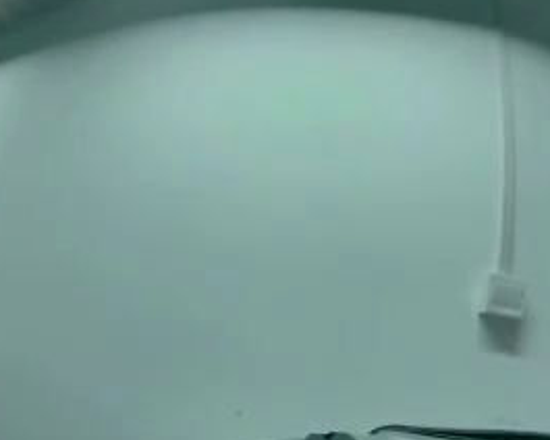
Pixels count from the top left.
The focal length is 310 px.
Tell me if the spot at x=451, y=380 is farther away than the spot at x=59, y=264. Reply YES or NO.
NO
Work out how far the spot at x=144, y=409 is from the spot at x=364, y=324.
I get 22.9 inches.
i need the depth for the spot at x=364, y=324
Somewhere near 24.5 inches.
what is distance of the spot at x=430, y=202 to the camera
I'd estimate 26.8 inches.
Not the pixel distance, the real one: how far is the spot at x=430, y=202 from the spot at x=351, y=121?
Around 11.6 inches, point to point.
